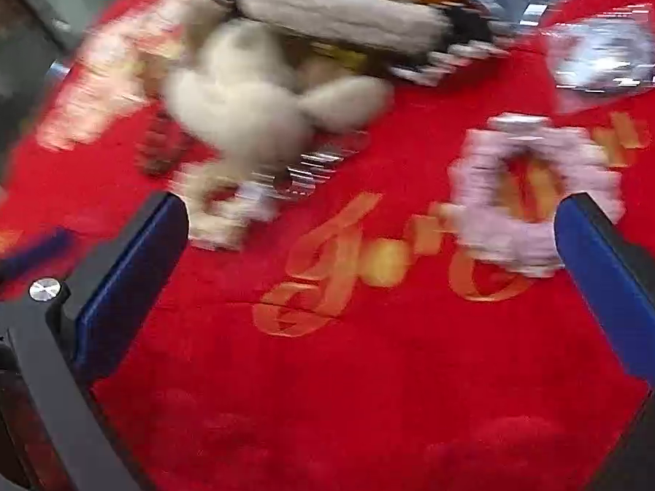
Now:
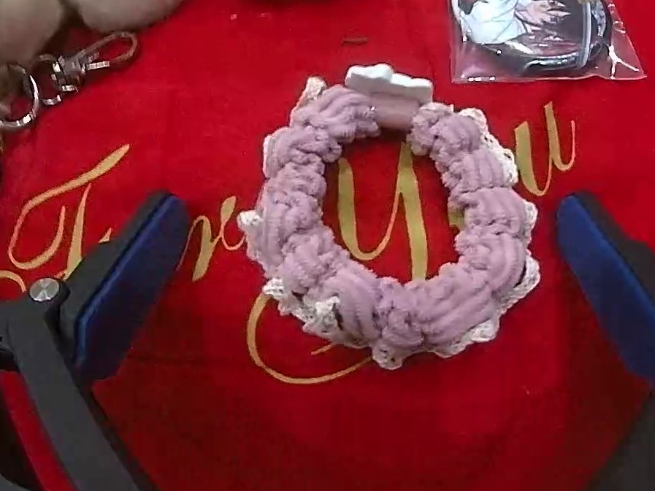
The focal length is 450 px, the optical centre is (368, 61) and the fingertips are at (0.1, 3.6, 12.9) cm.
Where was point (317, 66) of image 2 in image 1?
[474, 122]
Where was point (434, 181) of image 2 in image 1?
[555, 172]
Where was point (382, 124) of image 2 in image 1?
[519, 145]
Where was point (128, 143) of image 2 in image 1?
[375, 193]
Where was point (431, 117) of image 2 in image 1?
[545, 137]
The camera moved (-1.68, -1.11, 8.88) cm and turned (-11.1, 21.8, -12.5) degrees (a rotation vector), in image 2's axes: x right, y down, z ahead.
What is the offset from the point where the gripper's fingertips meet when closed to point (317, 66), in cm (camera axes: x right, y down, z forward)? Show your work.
Match in image 1: (474, 122)
Lens distortion: too large to triangulate
Depth by eye ≈ 13.5 cm
Right of the camera = (x − centre x) × depth ÷ focal length = (317 − 368) × 13.5 ÷ 450 = -1.5 cm
Down from the camera = (y − centre y) × depth ÷ focal length = (66 − 61) × 13.5 ÷ 450 = 0.1 cm
From the fingertips = (right, down, depth) − fingertips = (-1.5, 0.1, 13.5) − (0.1, 3.6, 12.9) = (-1.6, -3.5, 0.6) cm
Between the fingers? no
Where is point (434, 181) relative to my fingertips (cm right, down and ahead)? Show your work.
Match in image 1: (555, 172)
Lens distortion: too large to triangulate
Depth by eye ≈ 11.1 cm
Right of the camera ≈ 1.7 cm
Down from the camera ≈ 3.1 cm
From the fingertips = (right, down, depth) − fingertips = (1.7, 3.1, 11.1) − (0.1, 3.6, 12.9) = (1.6, -0.5, -1.8) cm
Between the fingers? maybe
